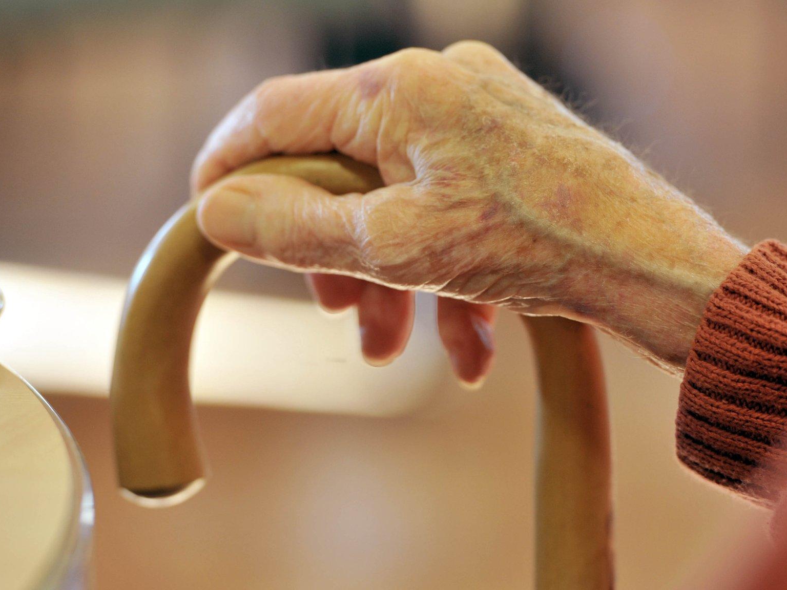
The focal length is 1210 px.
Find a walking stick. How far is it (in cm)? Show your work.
Position in the image: (173, 419)
Endpoints: (122, 322), (609, 469)
Size in pixels = √((609 − 122)² + (469 − 322)²) = 509 px
Actual size ≈ 13.0 cm
Depth = focal length × actual size ÷ size in pixels = 1210 × 13.0 ÷ 509 = 30.9 cm
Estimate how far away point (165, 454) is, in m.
0.309
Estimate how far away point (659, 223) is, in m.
0.300
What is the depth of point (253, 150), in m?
0.323
